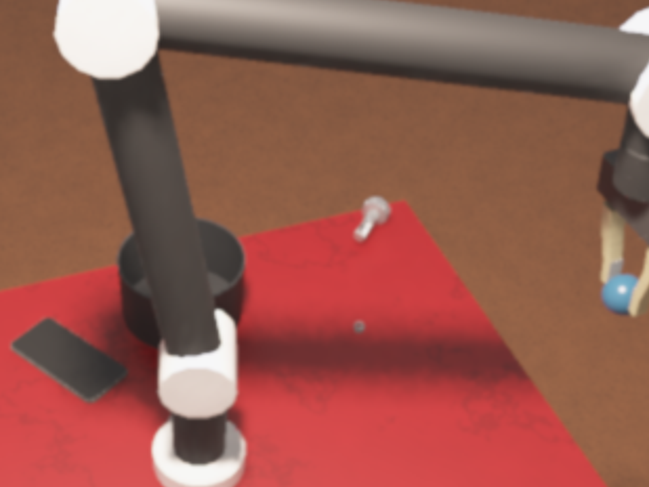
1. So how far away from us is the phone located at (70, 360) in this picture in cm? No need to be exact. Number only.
154
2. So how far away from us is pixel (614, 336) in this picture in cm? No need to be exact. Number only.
262
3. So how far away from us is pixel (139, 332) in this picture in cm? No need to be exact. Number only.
158
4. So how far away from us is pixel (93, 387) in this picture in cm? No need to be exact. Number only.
151
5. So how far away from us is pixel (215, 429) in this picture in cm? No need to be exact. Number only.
136
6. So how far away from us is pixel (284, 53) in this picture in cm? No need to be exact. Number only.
103
